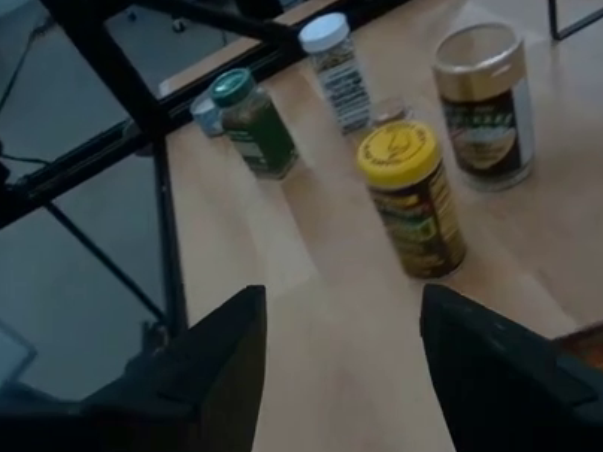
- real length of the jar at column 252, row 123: 4.5 inches.
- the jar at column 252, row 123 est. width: 2.0 inches.
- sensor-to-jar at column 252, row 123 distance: 17.9 inches.
